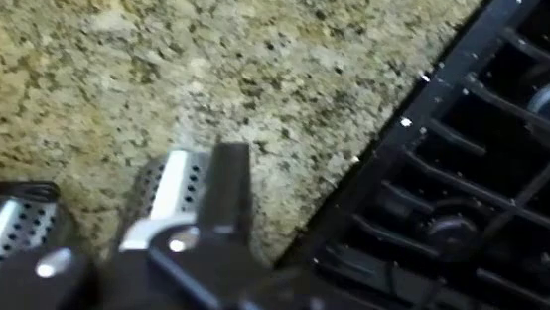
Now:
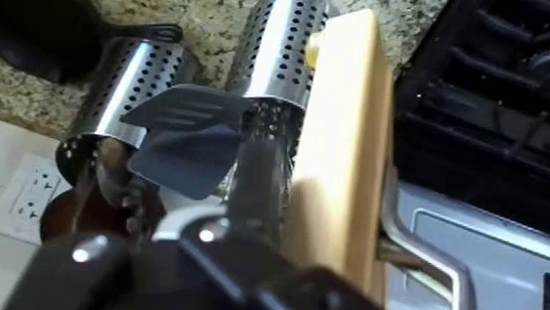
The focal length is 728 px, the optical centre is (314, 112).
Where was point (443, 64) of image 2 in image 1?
[342, 229]
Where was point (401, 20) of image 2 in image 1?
[301, 184]
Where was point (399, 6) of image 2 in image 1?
[300, 171]
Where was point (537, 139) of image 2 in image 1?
[435, 303]
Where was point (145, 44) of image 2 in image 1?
[13, 202]
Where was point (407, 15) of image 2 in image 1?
[307, 180]
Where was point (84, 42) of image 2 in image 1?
out of view
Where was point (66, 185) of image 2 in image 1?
out of view
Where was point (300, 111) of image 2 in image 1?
hidden
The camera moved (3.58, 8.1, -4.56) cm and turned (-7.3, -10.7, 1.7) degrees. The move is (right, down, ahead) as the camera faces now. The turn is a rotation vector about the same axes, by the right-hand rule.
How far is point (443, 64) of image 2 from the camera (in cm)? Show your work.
Same point in image 1: (342, 229)
Lens distortion: small
With the camera's turn undone = (342, 229) rotated by (7.3, 10.7, -1.7) degrees = (482, 134)
Shift in y = 134 - 64 = 70 px
Pixels from centre = 134 - 112 = 22 px
Depth = (focal length * move down - pixels from centre * move ahead) / shift = (728 * 8.1 - 22 * (-4.56)) / 70 = (5896.8 - (-100.32)) / 70 = 5997.12 / 70 = 85.7 cm
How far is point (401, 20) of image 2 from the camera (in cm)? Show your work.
Same point in image 1: (301, 184)
Lens distortion: small
With the camera's turn undone = (301, 184) rotated by (7.3, 10.7, -1.7) degrees = (439, 89)
Shift in y = 89 - 20 = 69 px
Pixels from centre = 89 - 112 = -23 px
Depth = (focal length * move down - pixels from centre * move ahead) / shift = (728 * 8.1 - (-23) * (-4.56)) / 69 = (5896.8 - 104.88) / 69 = 5791.92 / 69 = 83.9 cm
